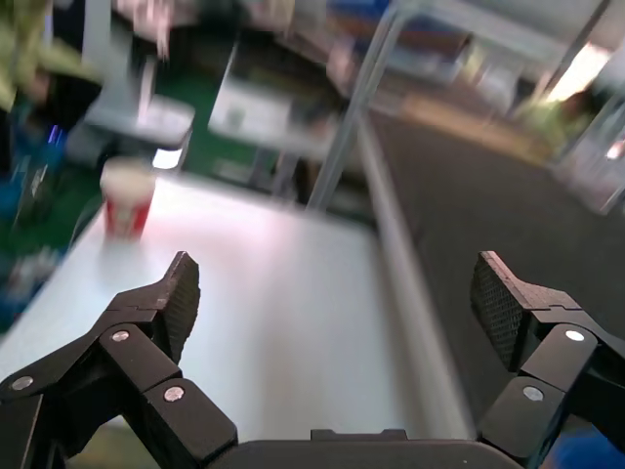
**Question:** Find the distance between the point at (240, 260) and the camera. Give it in inches. No need to be exact.
**Answer:** 27 inches.

**Question:** What's the z-distance of the point at (157, 234) from the camera in inches? No need to be exact.
**Answer:** 26 inches.

**Question:** how much further back is the point at (208, 245) compared to the point at (534, 336)
Give it in inches. No need to be exact.
**Answer:** 22 inches.

**Question:** Which is the far one, the point at (616, 316) or the point at (40, 409)?
**Answer:** The point at (616, 316).

**Question:** Kindly provide the distance between the point at (157, 234) and the point at (534, 336). Give it in inches. No need to be exact.
**Answer:** 25 inches.

**Question:** the depth at the point at (308, 264) in inches? No need to be exact.
**Answer:** 28 inches.

